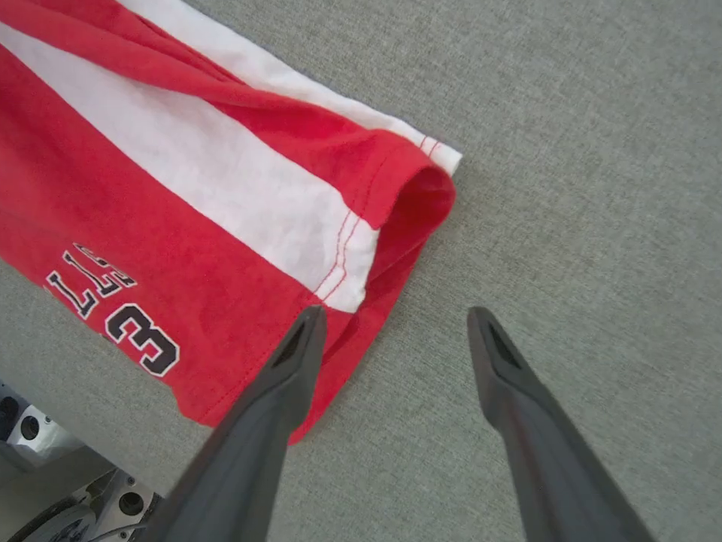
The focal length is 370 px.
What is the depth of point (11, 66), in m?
0.154
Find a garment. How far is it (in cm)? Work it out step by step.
Pixel: (207, 198)
Endpoints: (75, 311), (227, 29)
Size in pixels = sqrt((227 - 75)^2 + (311 - 29)^2) = 320 px
True size: about 13.5 cm
Distance from the camera = focal length * true size / size in pixels = 370 * 13.5 / 320 = 15.6 cm
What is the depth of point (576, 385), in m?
0.161
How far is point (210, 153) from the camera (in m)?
0.157
